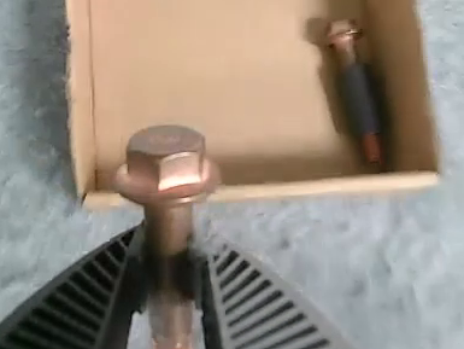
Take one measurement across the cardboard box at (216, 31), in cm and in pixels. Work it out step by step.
Real size ≈ 16.0 cm
Edges: (69, 37), (419, 23)
Apparent size = √((419 − 69)² + (37 − 23)²) = 350 px
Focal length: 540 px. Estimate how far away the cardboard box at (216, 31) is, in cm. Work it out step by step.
Distance from the camera = focal length × real size ÷ apparent size = 540 × 16.0 ÷ 350 = 24.7 cm
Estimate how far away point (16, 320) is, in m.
0.098
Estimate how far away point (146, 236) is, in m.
0.120
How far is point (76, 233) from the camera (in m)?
0.269
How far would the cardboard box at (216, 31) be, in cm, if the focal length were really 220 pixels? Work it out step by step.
Distance from the camera = focal length × real size ÷ apparent size = 220 × 16.0 ÷ 350 = 10.1 cm
